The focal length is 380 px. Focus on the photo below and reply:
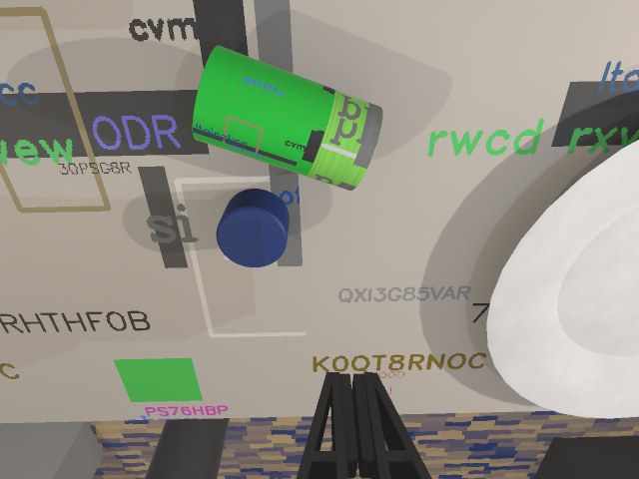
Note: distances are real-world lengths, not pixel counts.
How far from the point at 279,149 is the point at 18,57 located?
10.7 centimetres

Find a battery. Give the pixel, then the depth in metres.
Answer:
[285, 120], 0.124 metres

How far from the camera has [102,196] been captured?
172mm

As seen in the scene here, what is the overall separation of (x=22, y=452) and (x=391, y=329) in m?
1.626

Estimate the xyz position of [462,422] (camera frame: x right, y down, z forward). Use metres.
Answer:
(0.537, 0.686, 1.421)

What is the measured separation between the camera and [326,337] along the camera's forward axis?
0.717ft

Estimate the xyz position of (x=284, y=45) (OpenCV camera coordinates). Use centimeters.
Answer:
(-1.3, -7.3, 14.2)

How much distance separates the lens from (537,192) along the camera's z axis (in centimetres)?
17.4

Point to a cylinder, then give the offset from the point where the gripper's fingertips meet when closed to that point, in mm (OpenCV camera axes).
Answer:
(254, 229), offset (-35, -39, 67)

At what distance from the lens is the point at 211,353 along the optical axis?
0.734 feet

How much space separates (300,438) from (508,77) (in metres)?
1.559

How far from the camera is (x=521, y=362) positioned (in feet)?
0.694

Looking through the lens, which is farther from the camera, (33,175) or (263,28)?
(33,175)

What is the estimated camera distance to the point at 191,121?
0.156m

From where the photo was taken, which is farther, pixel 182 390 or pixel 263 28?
pixel 182 390

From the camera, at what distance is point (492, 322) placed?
0.633 ft

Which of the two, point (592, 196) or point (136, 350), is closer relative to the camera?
point (592, 196)

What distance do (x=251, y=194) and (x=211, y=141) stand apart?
0.036 metres

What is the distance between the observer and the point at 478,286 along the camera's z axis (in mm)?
201
